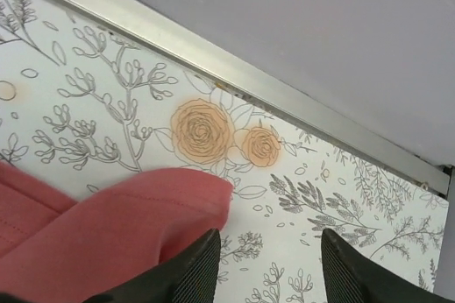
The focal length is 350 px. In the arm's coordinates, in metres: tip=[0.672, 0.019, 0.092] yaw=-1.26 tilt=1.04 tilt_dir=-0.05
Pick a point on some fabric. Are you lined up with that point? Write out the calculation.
Fabric: at (63, 250)
Going straight down, the gripper lands at: (211, 230)
Offset right in the image ≈ -0.077 m
Offset up in the image ≈ -0.008 m
Image right, in the arm's axes = (cos(yaw), sin(yaw)) = (cos(-1.26), sin(-1.26)) = (0.306, -0.952)
Image up, in the arm's axes = (-sin(yaw), cos(yaw)) = (0.952, 0.306)
Move = offset right × image right + offset up × image up = -0.077 × (0.306, -0.952) + (-0.008) × (0.952, 0.306) = (-0.031, 0.071) m
Target = tip + move = (0.672, 0.019) + (-0.031, 0.071) = (0.641, 0.090) m
Length of the move = √((-0.031)² + 0.071²) = 0.077 m
Lined up (within 0.02 m)? 0.077 ≥ 0.02, so no
